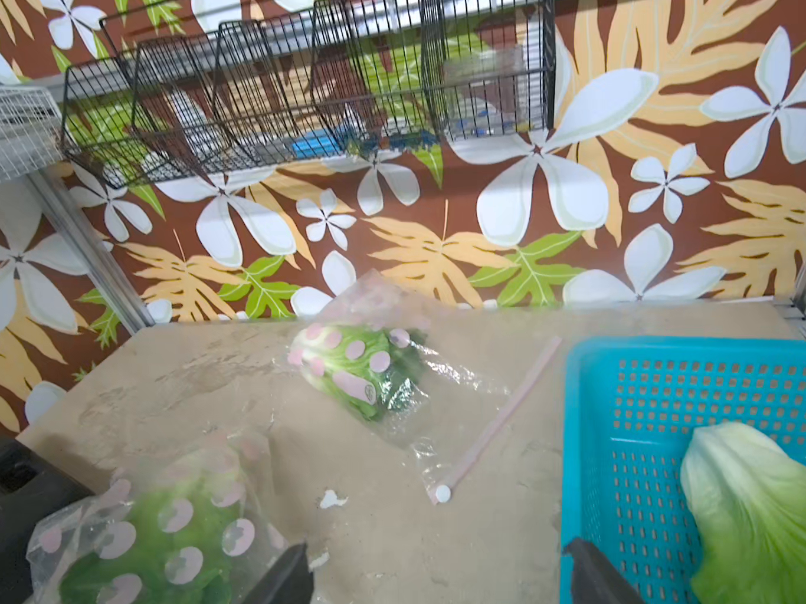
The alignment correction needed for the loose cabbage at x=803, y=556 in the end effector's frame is 22.1 centimetres to the right and 13.0 centimetres down.
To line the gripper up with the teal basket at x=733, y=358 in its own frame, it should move 26.6 centimetres to the right and 8.8 centimetres down.
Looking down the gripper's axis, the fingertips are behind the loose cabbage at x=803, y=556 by 10.0 centimetres.
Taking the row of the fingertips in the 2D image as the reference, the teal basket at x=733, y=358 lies above it.
